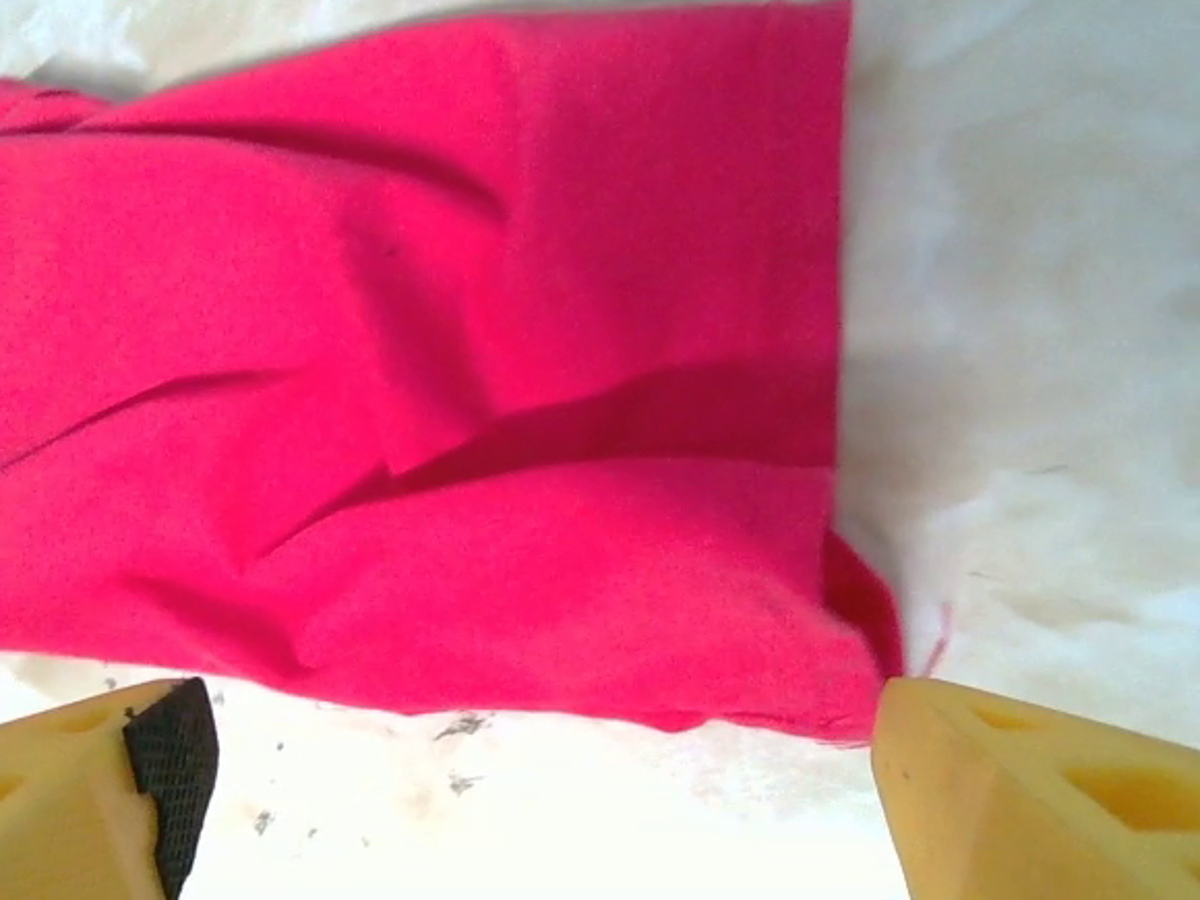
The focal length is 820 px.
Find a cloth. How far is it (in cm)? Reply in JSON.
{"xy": [383, 371], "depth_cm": 21.2}
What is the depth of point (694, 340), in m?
0.190
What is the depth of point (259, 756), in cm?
24.5
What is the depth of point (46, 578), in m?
0.269
